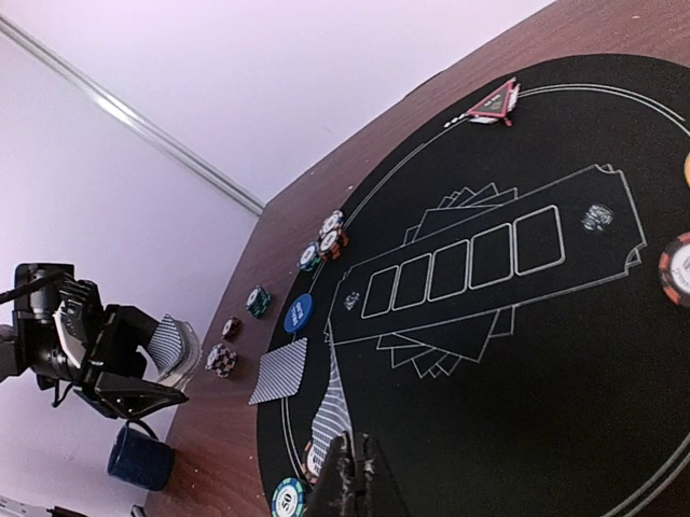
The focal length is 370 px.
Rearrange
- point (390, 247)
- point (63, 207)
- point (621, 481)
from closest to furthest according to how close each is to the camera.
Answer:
point (621, 481) → point (390, 247) → point (63, 207)

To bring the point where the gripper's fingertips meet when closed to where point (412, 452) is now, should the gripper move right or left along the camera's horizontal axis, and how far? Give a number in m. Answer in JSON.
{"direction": "right", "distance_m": 0.035}

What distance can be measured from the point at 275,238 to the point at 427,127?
0.336 meters

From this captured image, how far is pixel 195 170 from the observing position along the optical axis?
0.793 meters

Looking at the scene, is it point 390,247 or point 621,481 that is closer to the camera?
point 621,481

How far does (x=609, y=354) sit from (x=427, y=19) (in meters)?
0.490

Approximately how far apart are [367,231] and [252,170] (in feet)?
1.628

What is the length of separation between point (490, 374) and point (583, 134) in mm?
184

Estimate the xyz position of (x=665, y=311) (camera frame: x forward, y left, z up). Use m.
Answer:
(0.125, -0.146, -0.026)

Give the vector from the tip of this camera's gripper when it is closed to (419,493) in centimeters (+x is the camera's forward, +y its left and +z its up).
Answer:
(7.9, -3.7, -7.8)

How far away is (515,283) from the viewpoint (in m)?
0.207

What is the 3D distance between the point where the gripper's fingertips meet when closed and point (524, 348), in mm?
127

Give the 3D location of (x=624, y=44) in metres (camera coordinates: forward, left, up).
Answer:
(0.223, -0.244, 0.187)

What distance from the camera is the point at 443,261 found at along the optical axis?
27.1cm

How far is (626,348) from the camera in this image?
0.133m

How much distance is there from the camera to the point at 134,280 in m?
0.638

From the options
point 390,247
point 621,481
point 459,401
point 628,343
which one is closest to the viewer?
point 621,481

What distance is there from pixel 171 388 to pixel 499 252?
28.0 cm

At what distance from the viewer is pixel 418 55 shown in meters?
0.492

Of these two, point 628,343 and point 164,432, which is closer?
point 628,343

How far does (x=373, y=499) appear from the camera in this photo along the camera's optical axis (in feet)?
0.201

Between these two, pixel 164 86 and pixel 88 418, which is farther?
pixel 164 86

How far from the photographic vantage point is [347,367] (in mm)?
284

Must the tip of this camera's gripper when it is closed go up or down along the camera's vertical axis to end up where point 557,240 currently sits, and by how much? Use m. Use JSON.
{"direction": "up", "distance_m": 0.063}

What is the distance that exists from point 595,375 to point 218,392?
0.460 metres

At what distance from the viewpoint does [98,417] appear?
512mm

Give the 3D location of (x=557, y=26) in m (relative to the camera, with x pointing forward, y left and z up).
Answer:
(0.320, -0.241, 0.266)
